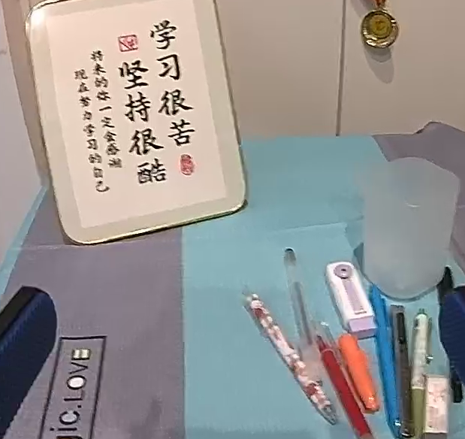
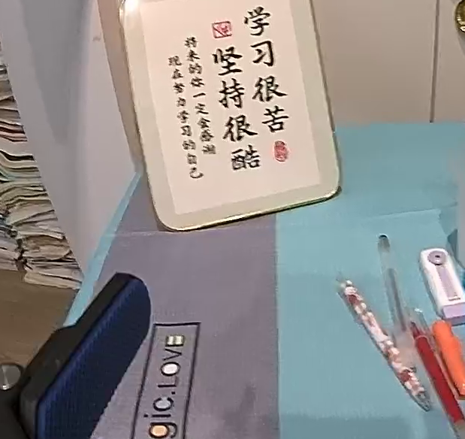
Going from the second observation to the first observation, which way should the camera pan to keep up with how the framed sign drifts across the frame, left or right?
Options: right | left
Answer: left
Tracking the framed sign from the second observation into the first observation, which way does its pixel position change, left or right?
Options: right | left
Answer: left
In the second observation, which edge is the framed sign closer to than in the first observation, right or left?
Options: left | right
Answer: right
